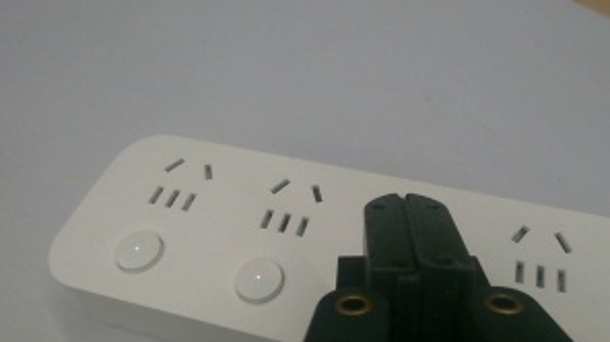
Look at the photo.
[request] If the power strip gets towed away from the middle of the image, which side goes last, right or left?
[reply] right
[request] Suppose two copies of the power strip slid sideways at the same speed in opposite directions. Which way, left or right, is the one that exits the photo first going?
[reply] left
